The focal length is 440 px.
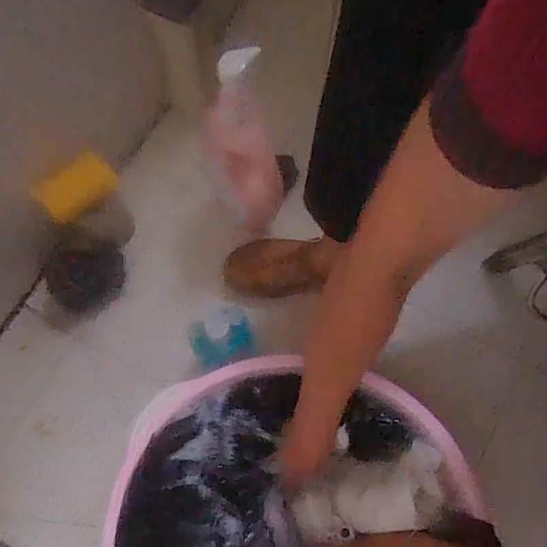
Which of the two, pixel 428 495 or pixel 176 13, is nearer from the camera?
pixel 428 495

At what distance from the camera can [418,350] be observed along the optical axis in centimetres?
69.1

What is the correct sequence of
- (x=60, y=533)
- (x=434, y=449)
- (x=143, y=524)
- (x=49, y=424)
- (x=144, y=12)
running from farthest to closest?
(x=144, y=12) → (x=49, y=424) → (x=60, y=533) → (x=434, y=449) → (x=143, y=524)

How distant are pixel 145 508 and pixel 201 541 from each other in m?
0.07

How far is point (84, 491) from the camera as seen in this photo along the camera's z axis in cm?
55.9

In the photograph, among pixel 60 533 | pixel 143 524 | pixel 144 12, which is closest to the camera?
pixel 143 524

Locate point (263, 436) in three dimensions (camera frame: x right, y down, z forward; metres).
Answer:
(-0.012, 0.188, 0.471)

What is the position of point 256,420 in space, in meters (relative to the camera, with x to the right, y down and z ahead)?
(-0.020, 0.170, 0.474)

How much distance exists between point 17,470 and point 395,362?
0.59 m

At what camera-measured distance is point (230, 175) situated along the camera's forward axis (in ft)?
2.04

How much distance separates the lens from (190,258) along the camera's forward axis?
736 mm

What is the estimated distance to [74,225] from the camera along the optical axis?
0.67 metres

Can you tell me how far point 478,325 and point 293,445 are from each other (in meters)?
0.36

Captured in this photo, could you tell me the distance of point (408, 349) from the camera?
695mm

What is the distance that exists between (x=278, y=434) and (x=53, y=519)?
1.157 ft

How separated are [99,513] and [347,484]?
13.72 inches

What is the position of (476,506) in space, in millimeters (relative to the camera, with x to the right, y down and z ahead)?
(207, 240, 416)

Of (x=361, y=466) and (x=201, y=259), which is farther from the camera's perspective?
(x=201, y=259)

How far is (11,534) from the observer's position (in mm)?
531

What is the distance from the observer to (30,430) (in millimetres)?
593

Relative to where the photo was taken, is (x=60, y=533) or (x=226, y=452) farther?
(x=60, y=533)

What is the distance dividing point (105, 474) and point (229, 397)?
260 millimetres

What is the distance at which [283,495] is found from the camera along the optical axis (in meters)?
0.45
